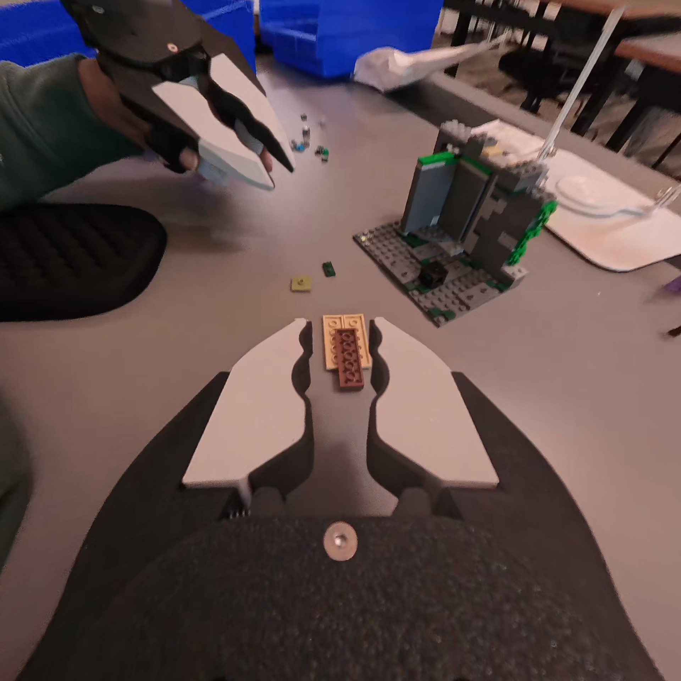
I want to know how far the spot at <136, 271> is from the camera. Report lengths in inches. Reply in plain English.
The spot at <136, 271> is at a depth of 9.0 in.

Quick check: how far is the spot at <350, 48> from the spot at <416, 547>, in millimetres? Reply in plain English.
The straight-line distance between the spot at <350, 48> and the spot at <416, 547> is 712 mm.

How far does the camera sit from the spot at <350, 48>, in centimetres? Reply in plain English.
The spot at <350, 48> sits 50.2 cm from the camera.

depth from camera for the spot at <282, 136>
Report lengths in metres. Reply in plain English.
In camera coordinates, the spot at <282, 136> has a depth of 0.227 m.

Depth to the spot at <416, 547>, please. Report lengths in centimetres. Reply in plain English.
Seen from the camera, the spot at <416, 547> lies at a depth of 4.9 cm.

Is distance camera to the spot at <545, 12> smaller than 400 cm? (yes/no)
Yes

